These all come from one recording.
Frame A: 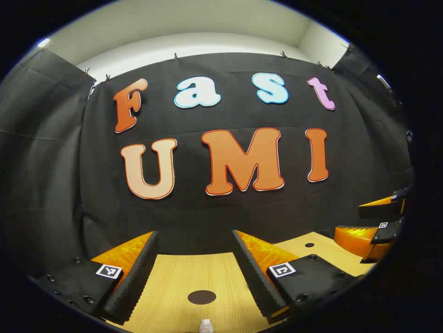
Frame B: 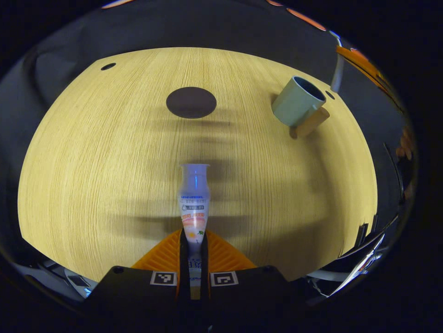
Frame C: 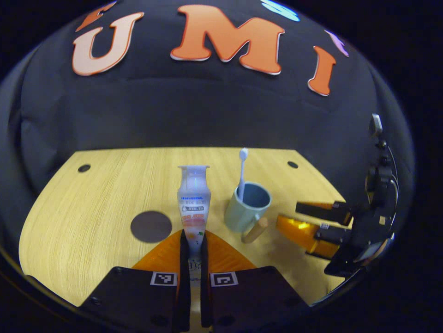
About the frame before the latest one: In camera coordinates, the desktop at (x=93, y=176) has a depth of 13.8cm.
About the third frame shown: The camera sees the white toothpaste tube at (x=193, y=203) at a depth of 10.8cm.
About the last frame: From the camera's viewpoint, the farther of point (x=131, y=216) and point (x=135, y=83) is point (x=135, y=83).
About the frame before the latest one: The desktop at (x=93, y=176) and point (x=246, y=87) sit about 31.2cm from each other.
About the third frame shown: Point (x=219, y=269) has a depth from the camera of 7.2cm.
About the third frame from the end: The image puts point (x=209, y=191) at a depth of 63.0cm.
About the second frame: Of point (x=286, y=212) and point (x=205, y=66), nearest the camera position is point (x=286, y=212).
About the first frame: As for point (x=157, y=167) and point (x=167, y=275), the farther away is point (x=157, y=167).
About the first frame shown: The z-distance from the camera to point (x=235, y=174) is 64.5cm.
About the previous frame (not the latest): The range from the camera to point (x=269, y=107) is 24.7cm.
